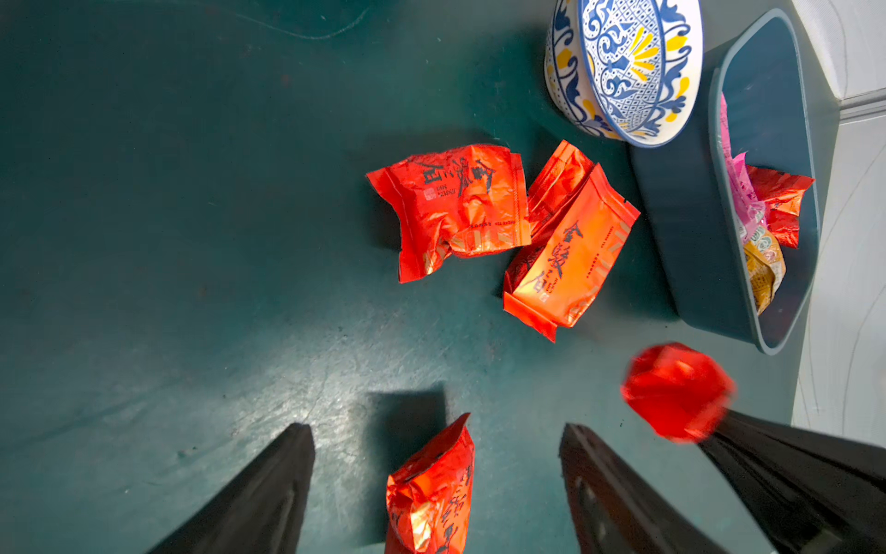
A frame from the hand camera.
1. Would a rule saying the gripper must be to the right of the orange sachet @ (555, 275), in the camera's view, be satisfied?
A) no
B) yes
A)
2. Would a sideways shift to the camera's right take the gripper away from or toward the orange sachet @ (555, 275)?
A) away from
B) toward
B)
